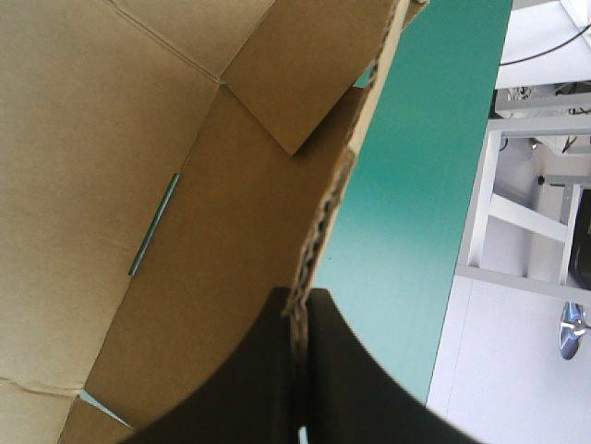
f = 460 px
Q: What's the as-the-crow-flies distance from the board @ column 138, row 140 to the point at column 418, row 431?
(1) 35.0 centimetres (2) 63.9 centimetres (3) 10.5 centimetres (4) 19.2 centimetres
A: 4
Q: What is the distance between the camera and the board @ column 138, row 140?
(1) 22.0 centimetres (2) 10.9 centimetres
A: 1
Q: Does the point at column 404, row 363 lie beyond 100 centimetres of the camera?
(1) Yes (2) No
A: 2
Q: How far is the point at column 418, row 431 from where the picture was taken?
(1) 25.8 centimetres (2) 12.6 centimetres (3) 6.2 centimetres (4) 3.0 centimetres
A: 3
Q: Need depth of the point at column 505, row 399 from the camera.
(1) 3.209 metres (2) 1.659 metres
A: 2
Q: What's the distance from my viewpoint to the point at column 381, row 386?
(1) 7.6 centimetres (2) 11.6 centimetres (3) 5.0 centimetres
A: 1
